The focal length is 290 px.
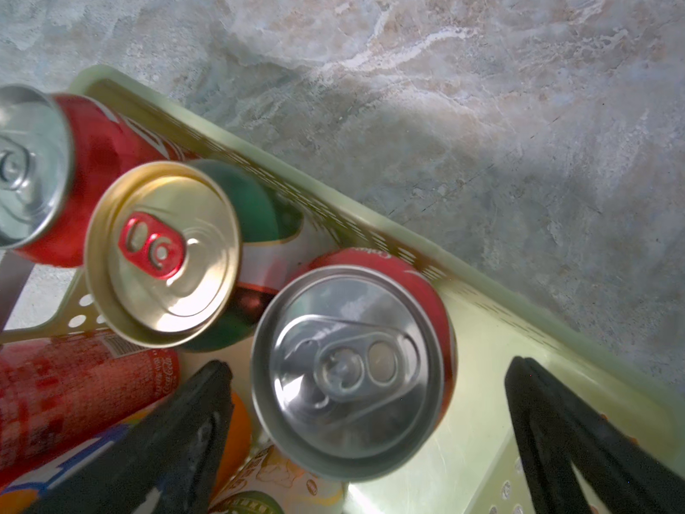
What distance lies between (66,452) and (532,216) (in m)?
0.268

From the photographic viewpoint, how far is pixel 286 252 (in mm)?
107

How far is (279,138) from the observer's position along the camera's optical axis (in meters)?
0.219

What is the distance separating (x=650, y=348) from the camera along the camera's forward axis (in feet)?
0.507

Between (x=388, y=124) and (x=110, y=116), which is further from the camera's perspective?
(x=388, y=124)

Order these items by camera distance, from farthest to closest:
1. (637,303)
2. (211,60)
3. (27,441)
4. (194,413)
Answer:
(211,60), (637,303), (27,441), (194,413)

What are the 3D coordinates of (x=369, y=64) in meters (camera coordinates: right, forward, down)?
(0.021, 0.211, -0.132)

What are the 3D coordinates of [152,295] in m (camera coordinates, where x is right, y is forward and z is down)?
(-0.062, 0.100, 0.012)

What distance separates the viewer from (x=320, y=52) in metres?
0.221

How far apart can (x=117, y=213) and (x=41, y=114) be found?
40 millimetres

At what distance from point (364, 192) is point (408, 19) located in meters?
0.127

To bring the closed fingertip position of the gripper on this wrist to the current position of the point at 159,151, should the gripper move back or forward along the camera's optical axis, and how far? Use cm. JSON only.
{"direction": "forward", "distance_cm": 3.5}

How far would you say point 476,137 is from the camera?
0.621 feet

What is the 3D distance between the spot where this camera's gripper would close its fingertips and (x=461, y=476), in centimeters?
11.6

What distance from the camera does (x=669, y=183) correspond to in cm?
16.2

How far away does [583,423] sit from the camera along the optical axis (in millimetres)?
57

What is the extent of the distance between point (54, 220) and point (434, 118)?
0.661ft

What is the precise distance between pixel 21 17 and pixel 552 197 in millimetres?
478

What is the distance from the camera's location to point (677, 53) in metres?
0.169

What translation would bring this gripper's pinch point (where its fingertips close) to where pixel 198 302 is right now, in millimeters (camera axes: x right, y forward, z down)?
(-58, 2, -37)

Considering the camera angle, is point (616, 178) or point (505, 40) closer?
point (616, 178)

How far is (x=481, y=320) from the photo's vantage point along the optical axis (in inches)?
6.74

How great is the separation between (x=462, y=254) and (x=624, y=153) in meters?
0.118

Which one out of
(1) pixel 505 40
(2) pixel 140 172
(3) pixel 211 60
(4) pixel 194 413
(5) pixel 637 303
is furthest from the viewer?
(3) pixel 211 60

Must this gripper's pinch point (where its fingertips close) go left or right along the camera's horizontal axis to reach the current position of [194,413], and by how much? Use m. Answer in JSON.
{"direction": "left", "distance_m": 0.049}

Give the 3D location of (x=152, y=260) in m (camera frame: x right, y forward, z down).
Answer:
(-0.061, 0.099, 0.001)

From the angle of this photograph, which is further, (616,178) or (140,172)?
(616,178)
